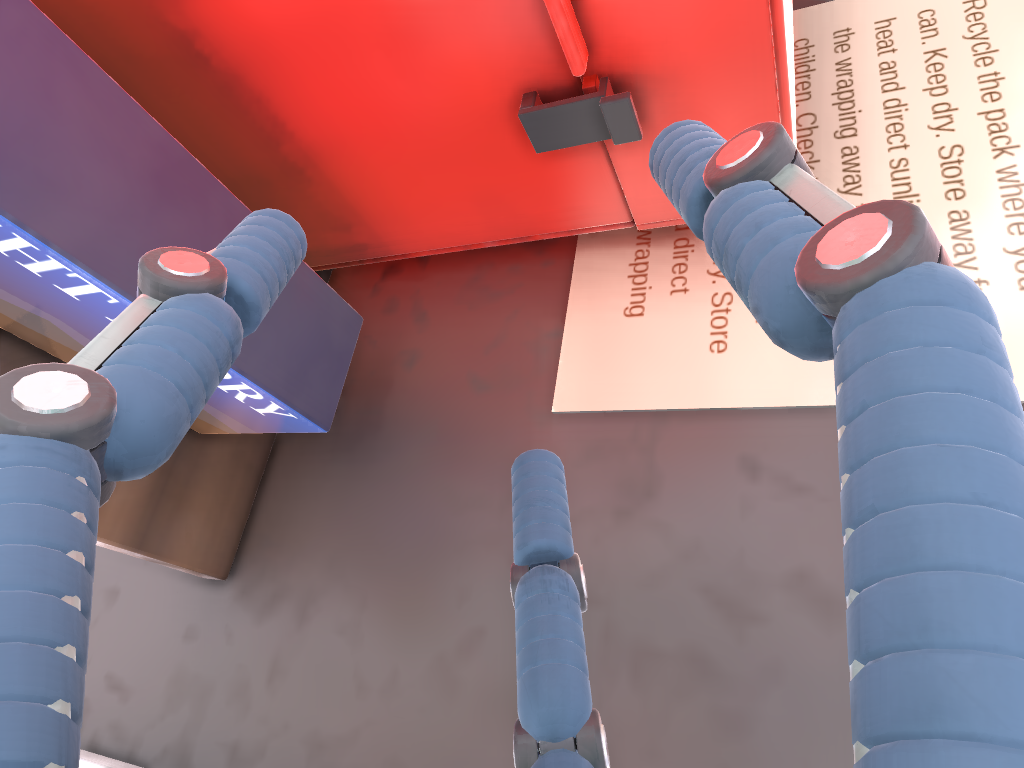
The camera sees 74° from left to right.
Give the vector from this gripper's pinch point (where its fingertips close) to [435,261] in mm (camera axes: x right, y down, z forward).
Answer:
(-41, -55, 225)

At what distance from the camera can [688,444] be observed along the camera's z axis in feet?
0.914

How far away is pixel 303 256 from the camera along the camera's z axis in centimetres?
16.0

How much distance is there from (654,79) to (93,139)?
0.185 metres

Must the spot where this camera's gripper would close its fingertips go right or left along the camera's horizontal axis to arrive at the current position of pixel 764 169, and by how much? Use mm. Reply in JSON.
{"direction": "right", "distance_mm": 44}

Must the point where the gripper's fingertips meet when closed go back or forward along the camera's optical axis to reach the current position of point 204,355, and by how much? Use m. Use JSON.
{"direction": "back", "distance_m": 0.056}

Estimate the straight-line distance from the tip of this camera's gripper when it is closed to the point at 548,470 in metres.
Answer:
0.050

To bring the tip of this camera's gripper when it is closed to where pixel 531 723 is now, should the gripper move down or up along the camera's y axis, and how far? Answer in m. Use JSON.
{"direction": "down", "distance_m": 0.085}

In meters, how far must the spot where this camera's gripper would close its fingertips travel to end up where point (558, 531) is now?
0.057

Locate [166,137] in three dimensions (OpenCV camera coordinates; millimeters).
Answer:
(-116, -83, 226)

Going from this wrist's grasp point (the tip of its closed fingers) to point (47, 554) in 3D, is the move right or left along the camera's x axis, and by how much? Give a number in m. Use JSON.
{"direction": "left", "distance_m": 0.047}

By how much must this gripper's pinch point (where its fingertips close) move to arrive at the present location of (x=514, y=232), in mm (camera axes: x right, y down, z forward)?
(5, -59, 167)

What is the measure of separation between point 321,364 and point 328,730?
15.4cm

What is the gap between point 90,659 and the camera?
35.3 cm

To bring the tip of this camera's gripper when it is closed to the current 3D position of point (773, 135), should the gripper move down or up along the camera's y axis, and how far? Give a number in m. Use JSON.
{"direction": "up", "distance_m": 0.024}

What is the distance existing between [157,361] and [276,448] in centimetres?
28.2

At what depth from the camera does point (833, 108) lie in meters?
0.327

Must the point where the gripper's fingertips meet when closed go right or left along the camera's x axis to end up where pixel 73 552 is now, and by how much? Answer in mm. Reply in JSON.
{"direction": "left", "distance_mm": 46}

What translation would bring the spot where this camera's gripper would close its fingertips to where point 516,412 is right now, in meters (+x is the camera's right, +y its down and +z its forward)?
(0.006, 0.030, 0.153)

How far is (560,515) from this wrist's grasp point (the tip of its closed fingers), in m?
0.055
